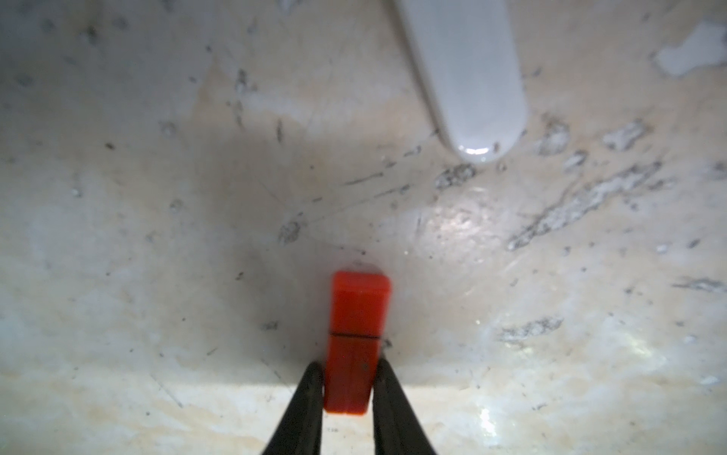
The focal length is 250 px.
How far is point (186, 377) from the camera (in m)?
0.091
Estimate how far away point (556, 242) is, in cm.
6.6
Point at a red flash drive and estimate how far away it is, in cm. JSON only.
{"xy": [362, 291], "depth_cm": 6.8}
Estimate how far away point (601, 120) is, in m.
0.054
